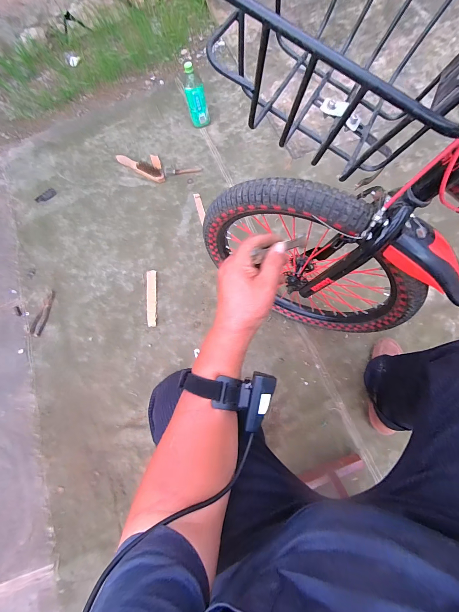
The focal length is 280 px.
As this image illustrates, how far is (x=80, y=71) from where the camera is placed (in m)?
1.231

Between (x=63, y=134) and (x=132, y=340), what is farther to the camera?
(x=63, y=134)

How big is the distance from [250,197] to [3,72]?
1548mm

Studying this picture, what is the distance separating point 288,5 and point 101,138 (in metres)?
1.055

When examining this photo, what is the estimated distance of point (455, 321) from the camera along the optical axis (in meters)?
0.755

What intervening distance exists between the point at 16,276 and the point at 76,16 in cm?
125.3

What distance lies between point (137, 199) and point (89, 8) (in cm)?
101.7

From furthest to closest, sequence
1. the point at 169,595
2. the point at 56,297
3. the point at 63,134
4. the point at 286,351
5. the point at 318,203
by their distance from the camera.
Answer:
the point at 63,134 → the point at 56,297 → the point at 286,351 → the point at 318,203 → the point at 169,595

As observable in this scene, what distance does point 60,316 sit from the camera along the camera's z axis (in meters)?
0.976

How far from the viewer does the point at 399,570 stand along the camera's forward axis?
22.8 cm

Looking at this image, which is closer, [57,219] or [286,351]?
[286,351]

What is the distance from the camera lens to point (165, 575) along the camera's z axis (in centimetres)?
21.7

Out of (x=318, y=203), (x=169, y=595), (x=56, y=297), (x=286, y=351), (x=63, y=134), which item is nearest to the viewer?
(x=169, y=595)

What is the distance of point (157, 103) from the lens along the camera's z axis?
119.6 centimetres

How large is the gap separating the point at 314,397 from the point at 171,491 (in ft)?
2.048

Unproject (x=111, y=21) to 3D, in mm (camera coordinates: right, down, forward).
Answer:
(-556, -1335, 1291)

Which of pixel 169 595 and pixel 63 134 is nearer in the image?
pixel 169 595

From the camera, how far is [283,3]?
1.263 m

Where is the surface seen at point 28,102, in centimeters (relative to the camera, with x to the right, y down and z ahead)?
(-88.7, -90.0, 121.5)

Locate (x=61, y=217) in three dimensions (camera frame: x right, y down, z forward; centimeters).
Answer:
(-64.3, -34.0, 105.3)

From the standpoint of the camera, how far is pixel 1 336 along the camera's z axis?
947mm

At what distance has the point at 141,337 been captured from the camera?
3.015 ft

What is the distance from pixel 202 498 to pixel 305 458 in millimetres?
584
